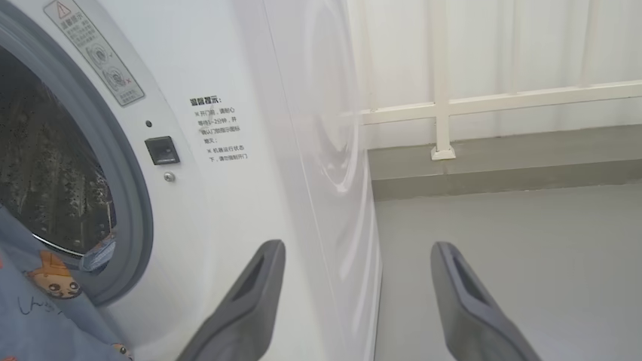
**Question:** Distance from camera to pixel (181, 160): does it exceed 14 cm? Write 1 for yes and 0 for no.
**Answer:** 1

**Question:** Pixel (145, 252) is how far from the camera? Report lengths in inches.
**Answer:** It's roughly 13.8 in from the lens.

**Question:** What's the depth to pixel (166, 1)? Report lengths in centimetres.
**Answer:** About 22.2 cm from the camera.

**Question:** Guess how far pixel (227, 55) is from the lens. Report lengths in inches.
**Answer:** The depth is 9.0 in.

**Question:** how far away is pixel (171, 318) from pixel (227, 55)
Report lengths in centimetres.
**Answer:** My estimate is 28.4 cm.

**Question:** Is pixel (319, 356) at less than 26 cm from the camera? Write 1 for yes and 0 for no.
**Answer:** 0

